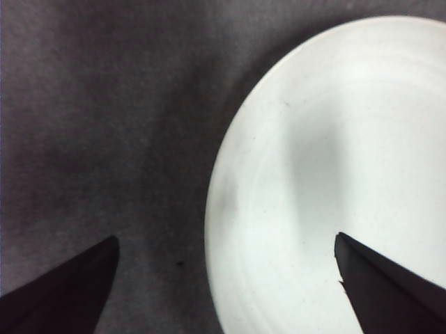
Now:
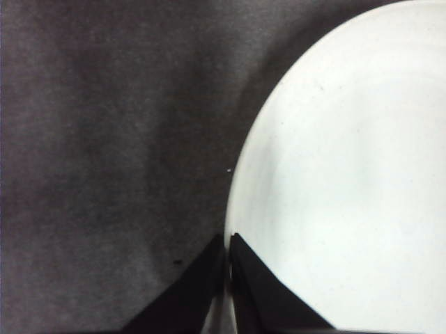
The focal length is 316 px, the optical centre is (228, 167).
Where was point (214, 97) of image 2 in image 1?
[210, 113]
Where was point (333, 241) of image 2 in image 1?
[322, 241]
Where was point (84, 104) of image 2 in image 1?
[95, 123]
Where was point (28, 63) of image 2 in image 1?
[46, 89]
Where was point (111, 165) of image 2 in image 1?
[119, 177]
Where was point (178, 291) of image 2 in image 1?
on the gripper
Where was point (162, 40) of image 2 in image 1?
[163, 66]
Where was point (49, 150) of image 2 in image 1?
[65, 165]
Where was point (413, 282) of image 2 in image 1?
hidden
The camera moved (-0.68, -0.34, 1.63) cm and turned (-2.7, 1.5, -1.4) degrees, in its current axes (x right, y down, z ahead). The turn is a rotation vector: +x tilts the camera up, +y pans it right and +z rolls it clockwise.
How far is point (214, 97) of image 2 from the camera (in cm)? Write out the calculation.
Same point in image 1: (210, 113)
Lens distortion: small
Without the rotation = (210, 113) rotated by (2.7, -1.5, 1.4) degrees = (203, 97)
Shift in x = 203 − 214 = -11 px
Pixels from centre = 203 − 228 = -25 px
Depth = (focal length × move right − pixels from centre × move ahead) / shift = (316 × (-0.68) − (-25) × 1.63) / (-11) = (-214.88 − (-40.75)) / (-11) = -174.13 / (-11) = 15.8 cm
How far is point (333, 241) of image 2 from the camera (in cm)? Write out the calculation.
Same point in image 1: (322, 241)
Lens distortion: small
Without the rotation = (322, 241) rotated by (2.7, -1.5, 1.4) degrees = (311, 227)
Shift in x = 311 − 333 = -22 px
Pixels from centre = 311 − 228 = 83 px
Depth = (focal length × move right − pixels from centre × move ahead) / shift = (316 × (-0.68) − 83 × 1.63) / (-22) = (-214.88 − 135.29) / (-22) = -350.17 / (-22) = 15.9 cm
